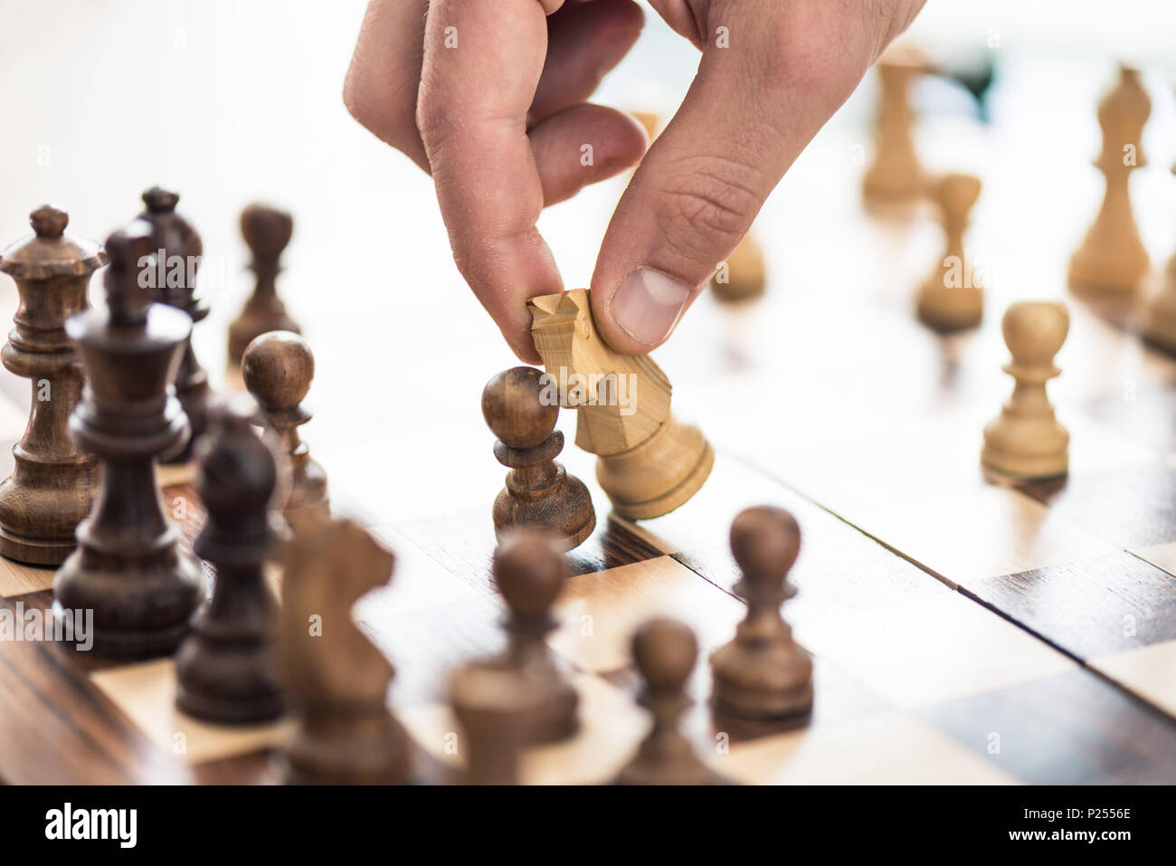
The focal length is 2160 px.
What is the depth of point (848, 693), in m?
0.415
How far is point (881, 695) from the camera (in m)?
0.414
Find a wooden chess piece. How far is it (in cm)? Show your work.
Location: (128, 453)
Edges: (130, 223), (130, 654)
Size in the image = 654 - 223 = 431 px
Physical size ≈ 8.3 cm
Depth = focal length * physical size / size in the image = 2160 * 8.3 / 431 = 41.6 cm
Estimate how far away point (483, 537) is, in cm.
48.0
